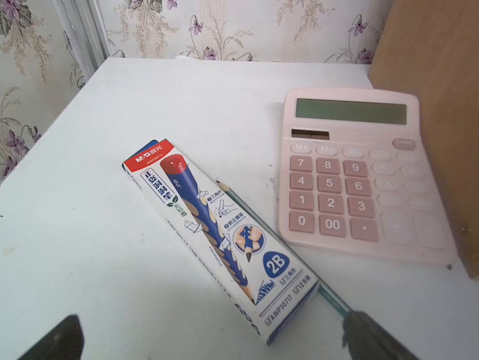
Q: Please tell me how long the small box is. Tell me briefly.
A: In real life, the small box is about 7.4 in long.
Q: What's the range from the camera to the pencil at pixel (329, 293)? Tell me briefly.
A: Looking through the camera, the pencil at pixel (329, 293) is about 7.0 in away.
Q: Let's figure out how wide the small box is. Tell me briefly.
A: Edge to edge, the small box spans 1.9 in.
